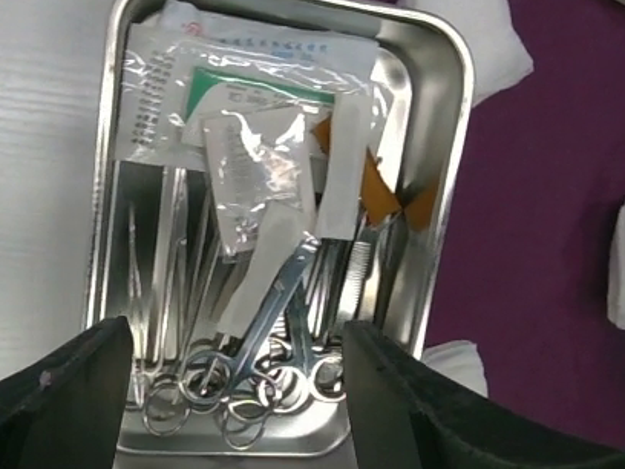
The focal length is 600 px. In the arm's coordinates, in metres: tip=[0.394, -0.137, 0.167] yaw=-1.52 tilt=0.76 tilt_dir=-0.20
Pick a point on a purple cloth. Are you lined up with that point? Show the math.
Purple cloth: at (624, 109)
Spot straight below the gripper: (177, 251)
Offset right in the image: about 0.253 m
Offset up in the image: about 0.072 m
Image right, in the arm's axes = (cos(yaw), sin(yaw)) = (cos(-1.52), sin(-1.52)) = (0.051, -0.999)
Image up, in the arm's axes = (-sin(yaw), cos(yaw)) = (0.999, 0.051)
Move = offset right * image right + offset up * image up = 0.253 * (0.051, -0.999) + 0.072 * (0.999, 0.051) = (0.085, -0.249) m
Goal = tip + move = (0.394, -0.137) + (0.085, -0.249) = (0.479, -0.386) m
Distance to move = sqrt(0.085^2 + (-0.249)^2) = 0.263 m
Lined up (within 0.02 m)? 0.263 >= 0.02, so no
